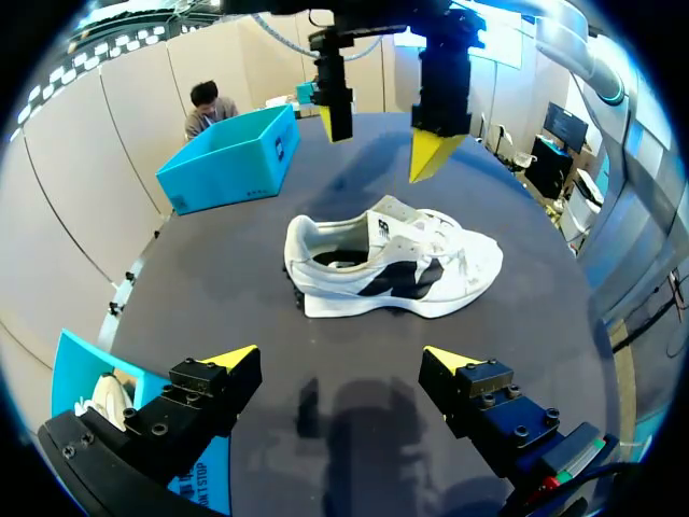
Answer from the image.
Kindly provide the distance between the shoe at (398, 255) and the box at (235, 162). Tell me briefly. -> 15.0 inches
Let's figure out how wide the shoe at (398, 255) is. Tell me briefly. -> About 5.0 inches.
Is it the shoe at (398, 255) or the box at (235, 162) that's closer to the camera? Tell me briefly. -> The shoe is closer to the camera.
